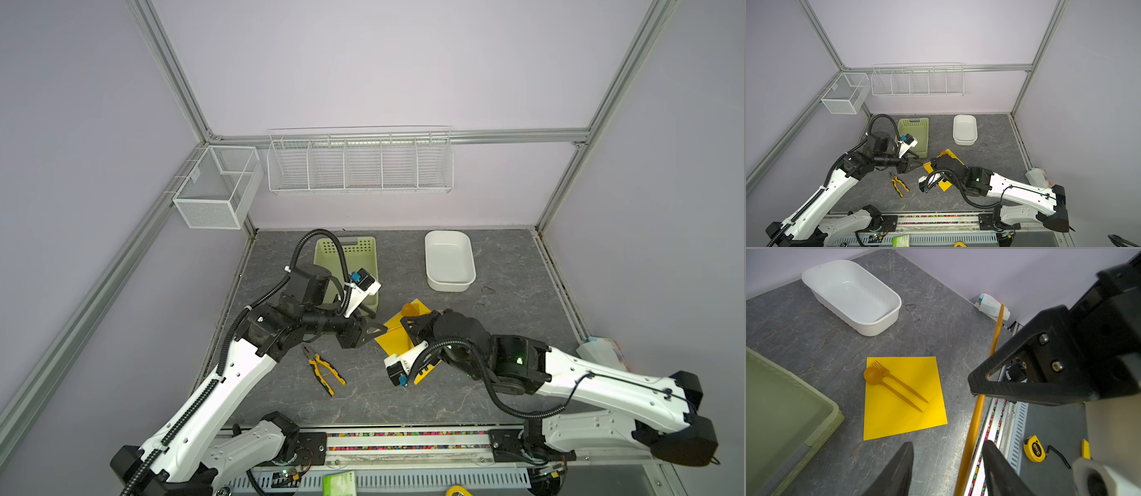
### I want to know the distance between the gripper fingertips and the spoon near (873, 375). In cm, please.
The distance separating the spoon near (873, 375) from the fingertips is 32.2 centimetres.

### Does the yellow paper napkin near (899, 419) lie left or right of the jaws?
To bring the tool in line with the yellow paper napkin near (899, 419), nudge it left.

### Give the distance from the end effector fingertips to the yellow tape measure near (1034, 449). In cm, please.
The yellow tape measure near (1034, 449) is located 42.3 centimetres from the end effector's fingertips.

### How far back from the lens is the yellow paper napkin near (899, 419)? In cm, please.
From where the picture was taken, the yellow paper napkin near (899, 419) is about 34.5 centimetres away.

